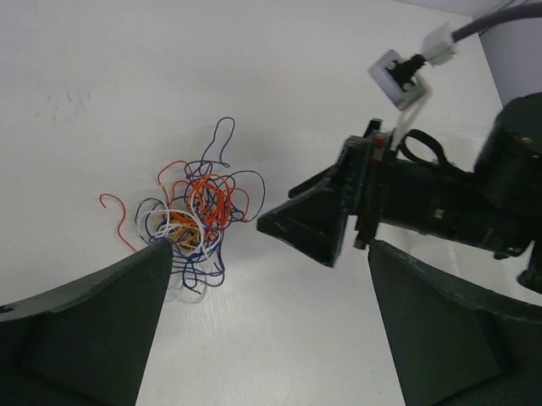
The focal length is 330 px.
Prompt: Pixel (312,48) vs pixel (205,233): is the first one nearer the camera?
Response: no

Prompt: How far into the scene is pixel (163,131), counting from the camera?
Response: 40.7 cm

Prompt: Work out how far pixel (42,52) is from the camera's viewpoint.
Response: 37.1 cm

